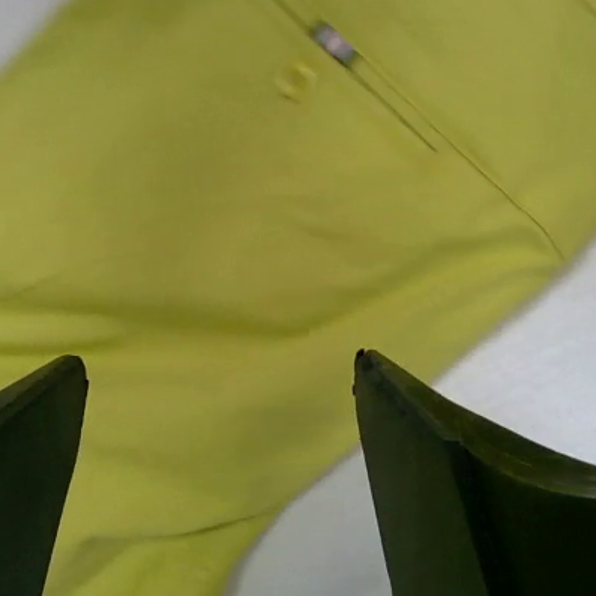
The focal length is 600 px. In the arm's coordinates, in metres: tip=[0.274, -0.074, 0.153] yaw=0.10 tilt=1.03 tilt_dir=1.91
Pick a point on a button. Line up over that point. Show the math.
Button: at (294, 81)
Spot straight below the gripper: (328, 359)
Offset right in the picture ≈ -0.011 m
Offset up in the picture ≈ 0.125 m
Picture right, in the arm's axes = (cos(yaw), sin(yaw)) = (cos(0.10), sin(0.10)) = (0.995, 0.100)
Picture up, in the arm's axes = (-sin(yaw), cos(yaw)) = (-0.100, 0.995)
Move = offset right · picture right + offset up · picture up = -0.011 · (0.995, 0.100) + 0.125 · (-0.100, 0.995) = (-0.023, 0.123) m
Target = tip + move = (0.274, -0.074) + (-0.023, 0.123) = (0.251, 0.049) m
Distance to move = √((-0.023)² + 0.123²) = 0.125 m
Lined up already (within 0.02 m)? 0.125 ≥ 0.02, so no
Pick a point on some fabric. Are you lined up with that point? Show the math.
Fabric: at (209, 204)
Spot straight below the gripper: (328, 359)
Offset right in the picture ≈ -0.053 m
Offset up in the picture ≈ 0.072 m
Picture right, in the arm's axes = (cos(yaw), sin(yaw)) = (cos(0.10), sin(0.10)) = (0.995, 0.100)
Picture up, in the arm's axes = (-sin(yaw), cos(yaw)) = (-0.100, 0.995)
Move = offset right · picture right + offset up · picture up = -0.053 · (0.995, 0.100) + 0.072 · (-0.100, 0.995) = (-0.060, 0.066) m
Target = tip + move = (0.274, -0.074) + (-0.060, 0.066) = (0.214, -0.008) m
Distance to move = √((-0.060)² + 0.066²) = 0.089 m
Lined up (within 0.02 m)? 0.089 ≥ 0.02, so no
